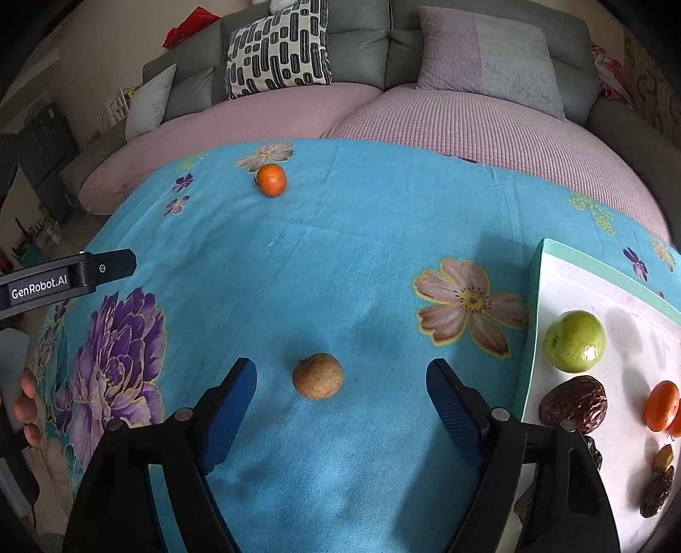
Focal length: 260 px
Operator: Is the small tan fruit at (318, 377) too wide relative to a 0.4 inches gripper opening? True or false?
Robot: true
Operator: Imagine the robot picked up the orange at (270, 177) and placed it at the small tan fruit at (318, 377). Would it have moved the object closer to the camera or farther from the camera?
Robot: closer
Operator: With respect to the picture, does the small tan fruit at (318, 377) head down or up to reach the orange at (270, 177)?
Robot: up
